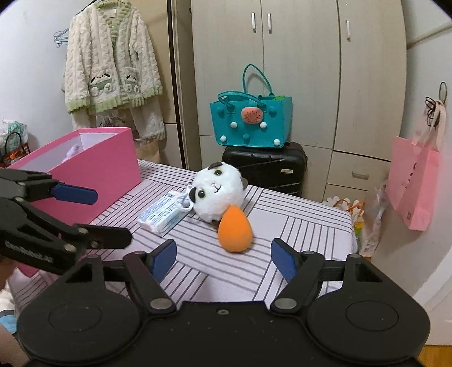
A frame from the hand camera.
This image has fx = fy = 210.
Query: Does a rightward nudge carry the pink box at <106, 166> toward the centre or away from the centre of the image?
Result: Toward the centre
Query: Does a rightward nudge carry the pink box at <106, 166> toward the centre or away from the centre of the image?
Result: Toward the centre
